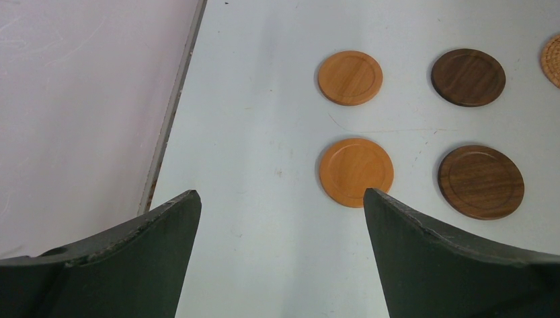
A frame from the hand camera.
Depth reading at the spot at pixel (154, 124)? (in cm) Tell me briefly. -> I'd say 44.9 centimeters.
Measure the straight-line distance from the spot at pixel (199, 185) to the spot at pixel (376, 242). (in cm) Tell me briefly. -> Around 30.1 centimeters, point to point.
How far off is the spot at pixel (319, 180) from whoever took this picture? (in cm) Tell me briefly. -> Its depth is about 36.6 centimeters.
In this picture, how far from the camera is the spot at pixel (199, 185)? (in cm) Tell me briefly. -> I'd say 39.0 centimeters.
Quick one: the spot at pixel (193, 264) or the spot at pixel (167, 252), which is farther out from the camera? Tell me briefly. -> The spot at pixel (193, 264), it's more distant.
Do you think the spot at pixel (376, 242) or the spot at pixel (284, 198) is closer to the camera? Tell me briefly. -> The spot at pixel (376, 242) is in front.
